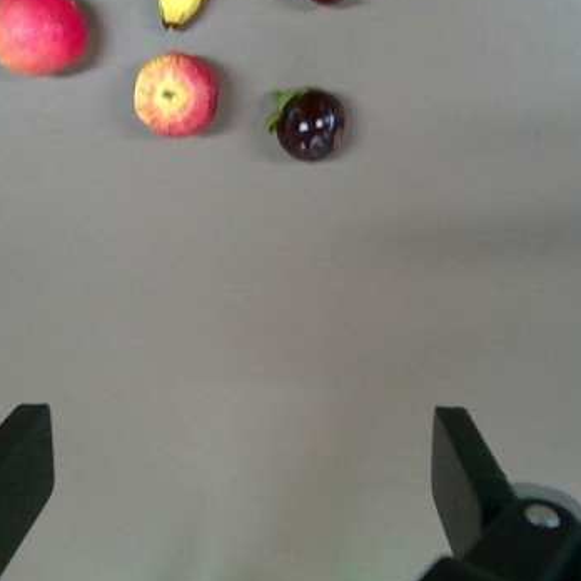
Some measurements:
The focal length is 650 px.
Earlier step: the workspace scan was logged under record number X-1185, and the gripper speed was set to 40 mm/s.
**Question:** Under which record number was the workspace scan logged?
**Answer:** The workspace scan was logged under record number X-1185.

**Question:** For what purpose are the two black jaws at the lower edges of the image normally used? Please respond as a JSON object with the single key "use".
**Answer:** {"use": "grasping and holding objects"}

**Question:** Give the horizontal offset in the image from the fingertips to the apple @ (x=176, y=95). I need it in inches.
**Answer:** Left 3.0 inches.

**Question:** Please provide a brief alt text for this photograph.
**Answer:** Gripper view of scattered produce on grey surface

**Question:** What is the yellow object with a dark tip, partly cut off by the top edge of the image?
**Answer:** A banana

